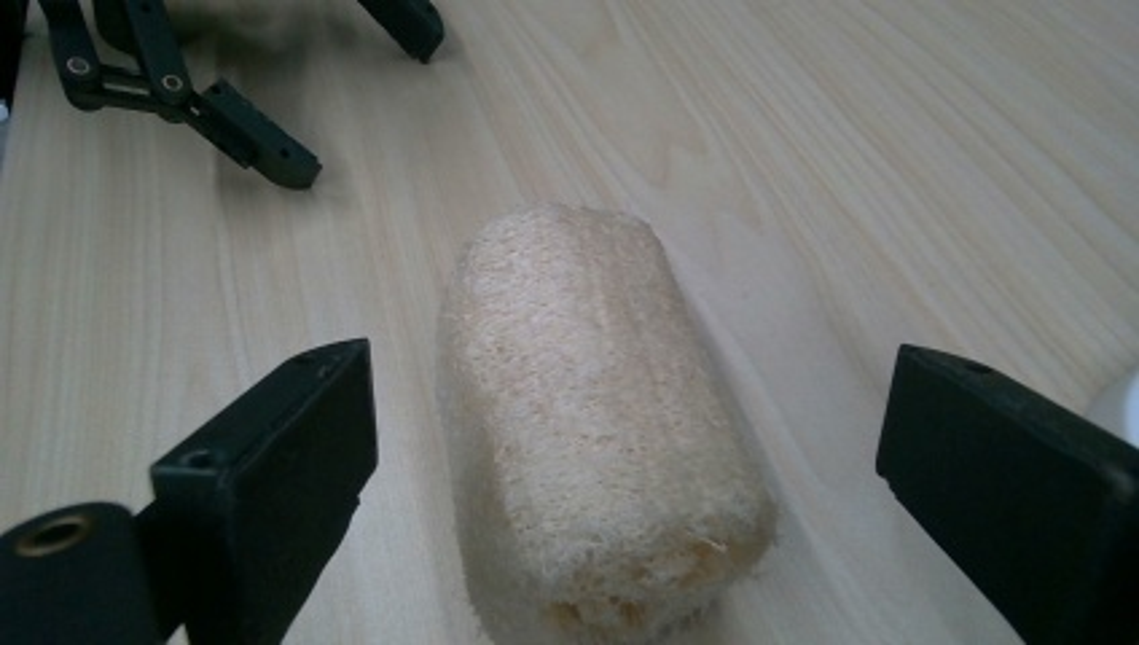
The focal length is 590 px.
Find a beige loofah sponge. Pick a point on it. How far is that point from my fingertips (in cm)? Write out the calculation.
Where the fingertips would meet: pixel (614, 356), depth ≈ 11.2 cm
Beige loofah sponge: pixel (613, 509), depth ≈ 9.8 cm
Ahead = object depth - fingertip depth = 9.8 - 11.2 = -1.4 cm
Right of the fingertips ≈ -0.1 cm
Down from the fingertips ≈ 2.5 cm
Straight-line distance = √(ahead² + right² + down²) = √((-1.4)² + (-0.1)² + 2.5²) = 2.9 cm
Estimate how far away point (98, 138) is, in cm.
24.5
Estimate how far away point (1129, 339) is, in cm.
17.2
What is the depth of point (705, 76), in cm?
24.0
